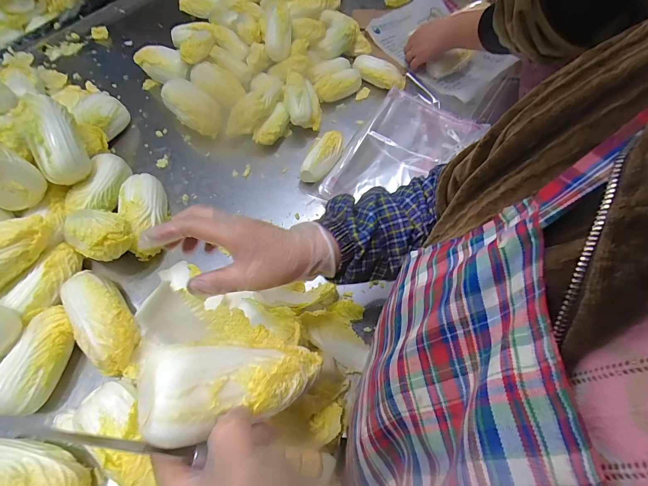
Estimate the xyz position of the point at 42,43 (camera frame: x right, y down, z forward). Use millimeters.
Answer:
(-724, -513, 844)

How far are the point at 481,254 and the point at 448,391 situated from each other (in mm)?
80

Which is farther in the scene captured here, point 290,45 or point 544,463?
point 290,45

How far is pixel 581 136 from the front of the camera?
181mm

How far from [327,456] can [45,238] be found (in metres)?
0.495

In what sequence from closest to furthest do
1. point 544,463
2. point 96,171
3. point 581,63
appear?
point 544,463, point 581,63, point 96,171

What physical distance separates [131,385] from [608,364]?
1.634 ft

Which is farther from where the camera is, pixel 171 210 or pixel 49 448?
pixel 171 210

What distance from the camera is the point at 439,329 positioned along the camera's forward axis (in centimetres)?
19.5

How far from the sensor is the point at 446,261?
0.223 meters

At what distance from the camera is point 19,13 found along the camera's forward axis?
2.921 feet

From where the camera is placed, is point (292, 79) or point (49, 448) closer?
point (49, 448)

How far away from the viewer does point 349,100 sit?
0.766 metres

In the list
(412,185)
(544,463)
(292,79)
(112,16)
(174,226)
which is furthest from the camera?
(112,16)

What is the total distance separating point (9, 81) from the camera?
67.6 cm

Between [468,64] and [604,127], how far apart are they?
0.756 meters

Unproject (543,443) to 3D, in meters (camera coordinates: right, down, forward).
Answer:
(0.089, 0.082, 0.134)

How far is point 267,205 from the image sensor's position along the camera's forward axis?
2.003 feet

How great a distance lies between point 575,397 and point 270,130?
2.055 ft

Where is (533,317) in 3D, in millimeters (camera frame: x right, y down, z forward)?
(99, 35, 154)

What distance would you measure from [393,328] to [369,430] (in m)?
0.072

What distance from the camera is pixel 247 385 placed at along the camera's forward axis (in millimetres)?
237

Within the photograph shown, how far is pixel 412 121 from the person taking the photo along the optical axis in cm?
69.8
